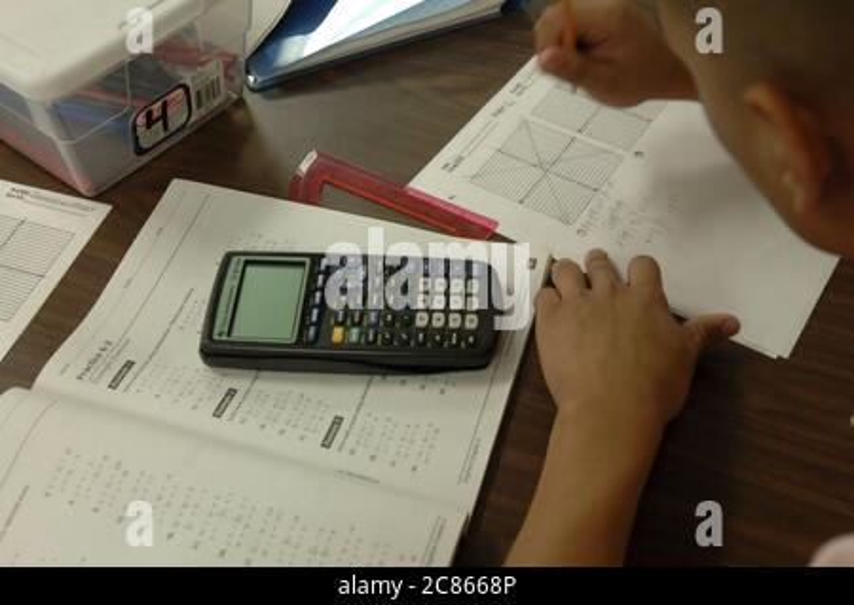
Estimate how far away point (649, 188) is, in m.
0.592
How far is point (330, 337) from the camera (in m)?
0.499
